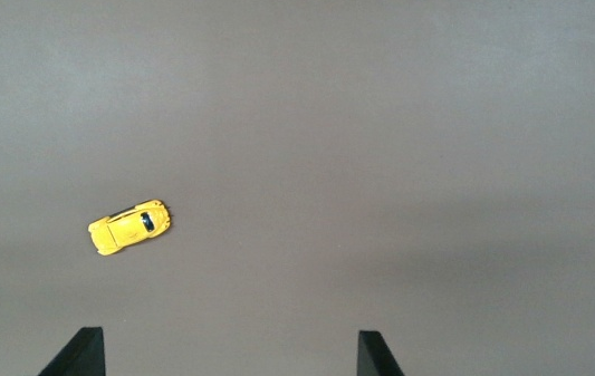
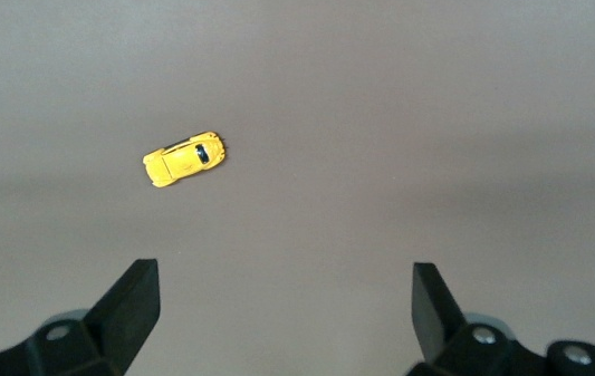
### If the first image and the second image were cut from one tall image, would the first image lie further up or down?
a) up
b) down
a) up

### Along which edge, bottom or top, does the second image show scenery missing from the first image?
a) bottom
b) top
a) bottom

